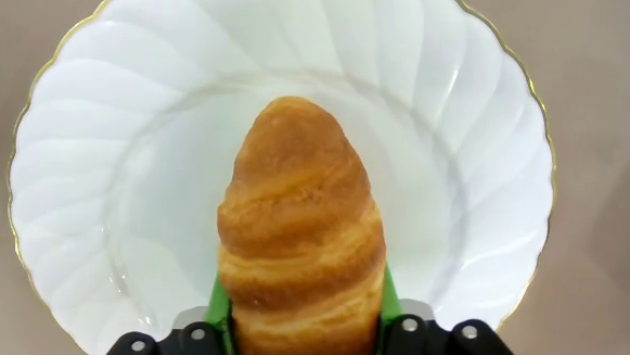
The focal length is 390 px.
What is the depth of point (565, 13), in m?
0.114
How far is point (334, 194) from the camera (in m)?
0.100
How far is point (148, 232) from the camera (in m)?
0.140
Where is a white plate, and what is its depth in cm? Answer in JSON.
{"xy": [146, 99], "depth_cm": 11.6}
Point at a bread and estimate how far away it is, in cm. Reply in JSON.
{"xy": [303, 254], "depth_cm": 9.9}
